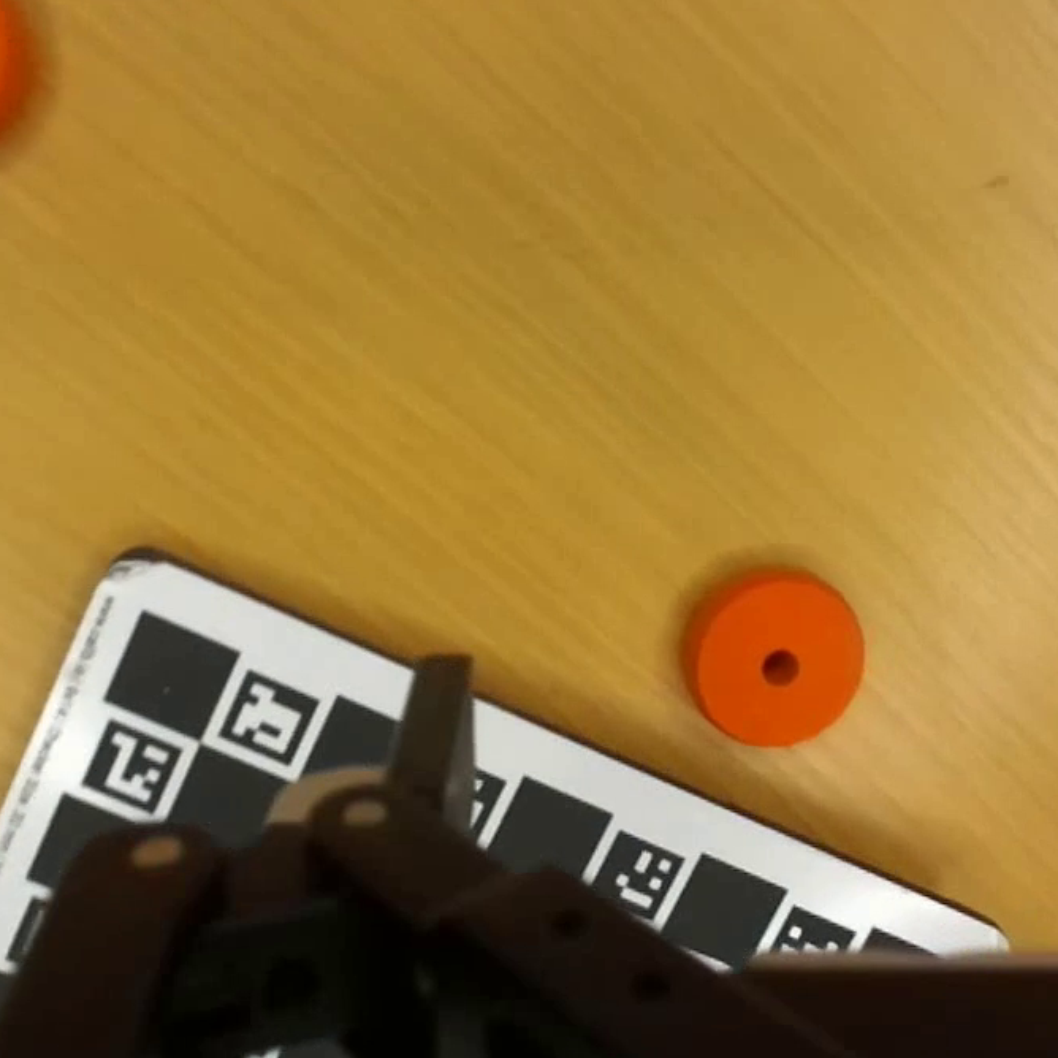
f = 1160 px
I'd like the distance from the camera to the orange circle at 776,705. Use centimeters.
Around 23.4 centimeters.

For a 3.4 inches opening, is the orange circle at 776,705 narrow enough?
Yes.

